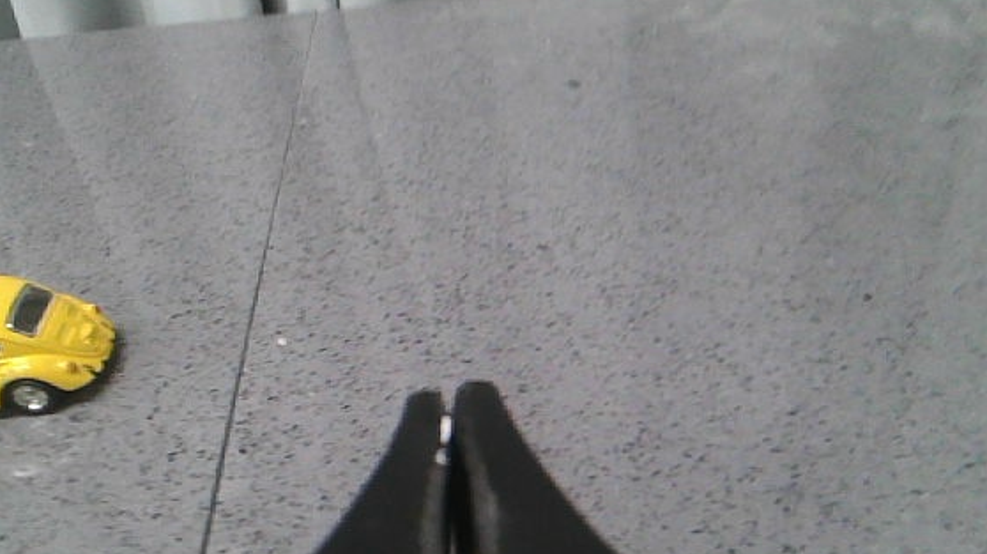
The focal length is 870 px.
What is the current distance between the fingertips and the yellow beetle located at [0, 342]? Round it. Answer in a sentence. The gap from the gripper tips to the yellow beetle located at [0, 342] is around 25cm.
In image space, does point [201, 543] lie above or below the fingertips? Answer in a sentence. Point [201, 543] appears below the fingertips in the camera image.
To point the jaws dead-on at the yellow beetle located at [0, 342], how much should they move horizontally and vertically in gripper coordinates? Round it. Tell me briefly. You'd move 16cm left and 8cm down.
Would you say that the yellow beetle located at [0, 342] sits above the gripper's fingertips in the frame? Yes.
